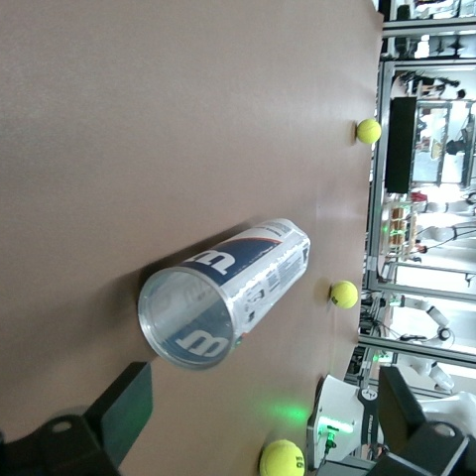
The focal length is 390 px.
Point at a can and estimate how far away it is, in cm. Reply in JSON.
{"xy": [199, 304], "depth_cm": 27.2}
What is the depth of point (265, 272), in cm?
32.0
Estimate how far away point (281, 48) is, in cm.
47.7
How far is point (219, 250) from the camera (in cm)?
31.2
